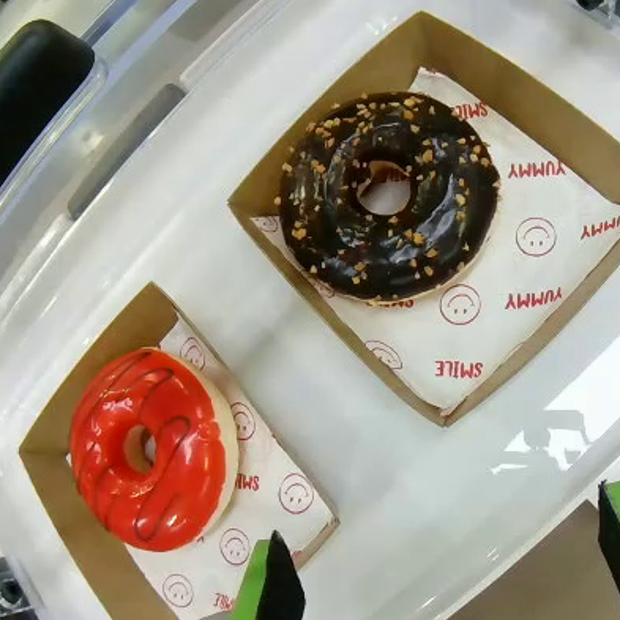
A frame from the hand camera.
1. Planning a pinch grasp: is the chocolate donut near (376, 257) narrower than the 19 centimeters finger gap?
yes
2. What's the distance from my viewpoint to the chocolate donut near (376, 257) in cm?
23.5
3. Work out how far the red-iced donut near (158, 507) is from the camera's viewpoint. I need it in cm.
23.0
